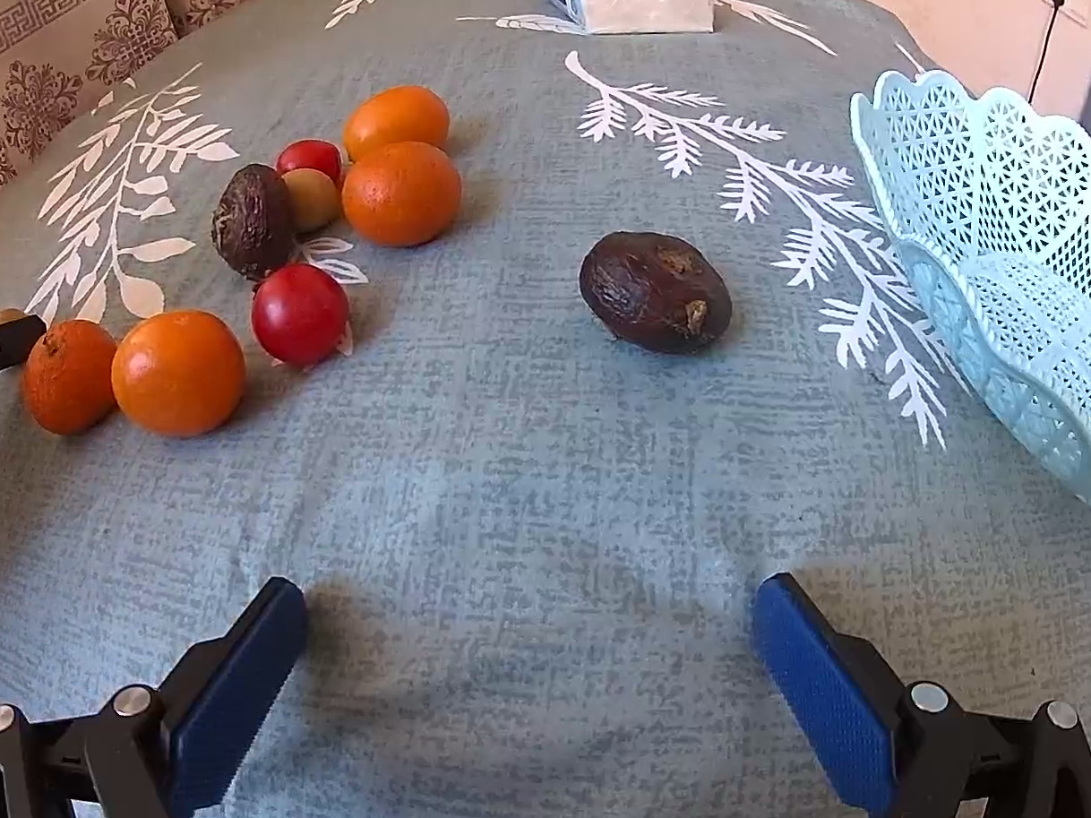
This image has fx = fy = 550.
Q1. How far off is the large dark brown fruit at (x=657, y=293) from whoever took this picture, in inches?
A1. The large dark brown fruit at (x=657, y=293) sits about 5.0 inches away.

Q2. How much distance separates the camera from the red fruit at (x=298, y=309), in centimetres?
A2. 13.9 centimetres, roughly.

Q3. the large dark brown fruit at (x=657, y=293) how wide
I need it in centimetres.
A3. Probably around 4.0 centimetres.

